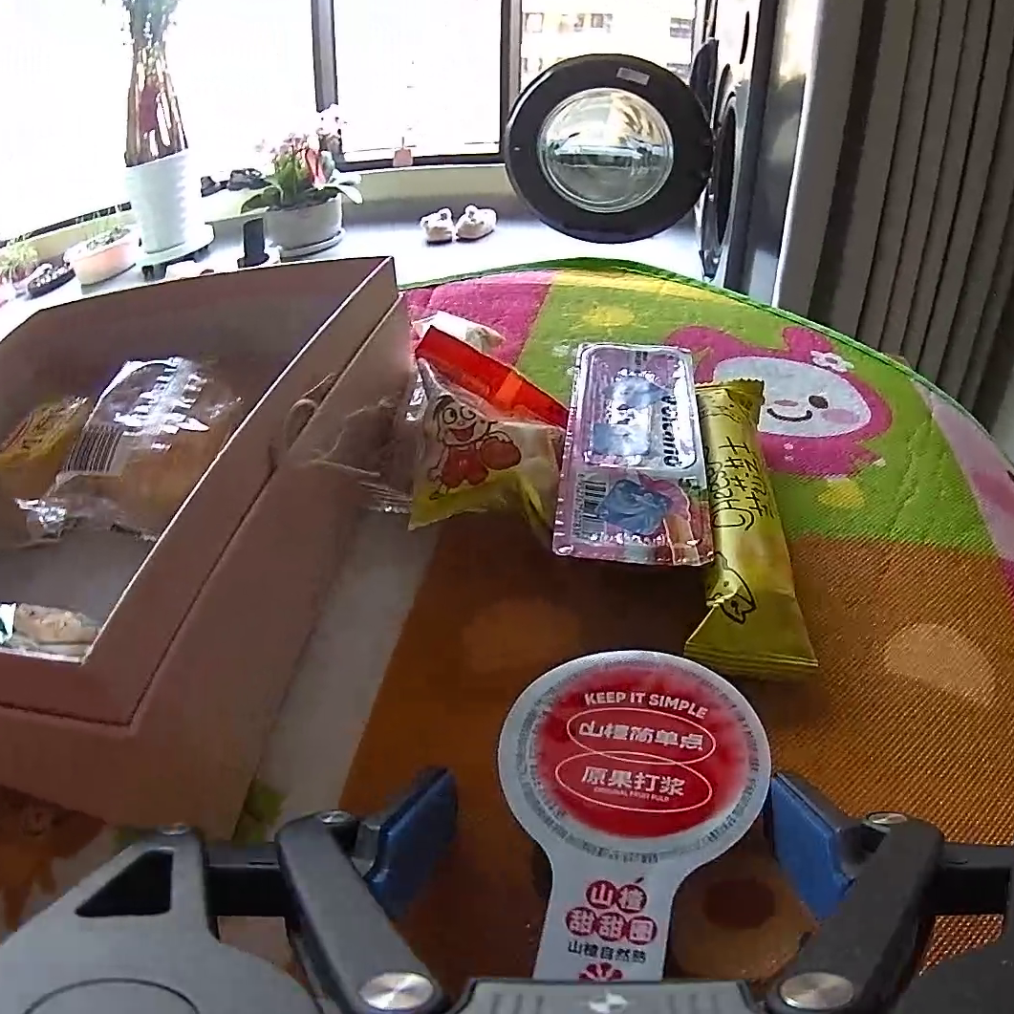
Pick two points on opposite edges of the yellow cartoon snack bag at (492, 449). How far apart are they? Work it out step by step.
Actual span: about 4.3 cm
Edges: (419, 444), (559, 454)
Apparent span = sqrt((559 - 419)^2 + (454 - 444)^2) = 140 px
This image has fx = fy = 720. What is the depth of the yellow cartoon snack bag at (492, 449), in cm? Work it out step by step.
Distance from the camera = focal length * actual span / apparent span = 720 * 4.3 / 140 = 22.1 cm
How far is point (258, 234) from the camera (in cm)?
101.5
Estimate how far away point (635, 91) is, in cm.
133.7
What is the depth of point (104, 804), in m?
0.14
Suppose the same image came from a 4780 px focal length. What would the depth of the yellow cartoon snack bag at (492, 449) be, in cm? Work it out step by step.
Distance from the camera = focal length * actual span / apparent span = 4780 * 4.3 / 140 = 146.8 cm
